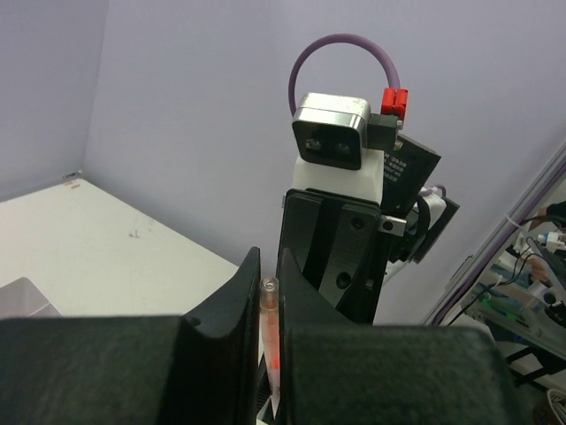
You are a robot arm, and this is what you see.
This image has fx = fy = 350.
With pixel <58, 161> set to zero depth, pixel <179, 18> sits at -128 mm.
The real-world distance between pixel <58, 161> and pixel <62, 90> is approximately 195 mm.
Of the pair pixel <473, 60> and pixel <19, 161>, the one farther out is pixel <19, 161>.
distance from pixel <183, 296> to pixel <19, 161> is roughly 499 mm
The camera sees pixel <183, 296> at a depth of 742 mm.
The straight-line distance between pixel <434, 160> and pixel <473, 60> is 507 mm.
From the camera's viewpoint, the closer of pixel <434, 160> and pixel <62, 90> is pixel <434, 160>.
